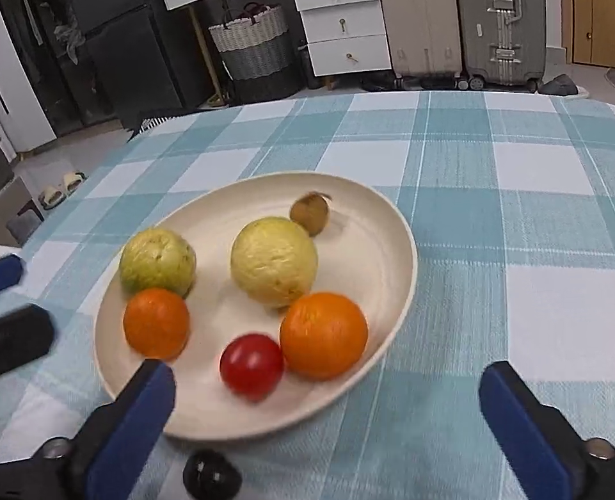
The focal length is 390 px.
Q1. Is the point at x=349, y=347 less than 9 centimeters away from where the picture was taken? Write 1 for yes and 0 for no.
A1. 0

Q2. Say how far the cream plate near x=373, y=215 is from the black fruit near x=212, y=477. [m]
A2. 0.172 meters.

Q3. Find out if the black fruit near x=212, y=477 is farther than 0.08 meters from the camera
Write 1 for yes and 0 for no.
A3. 1

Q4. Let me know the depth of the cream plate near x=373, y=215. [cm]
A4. 23.9 centimeters.

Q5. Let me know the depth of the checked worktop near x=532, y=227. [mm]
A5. 221 millimeters.

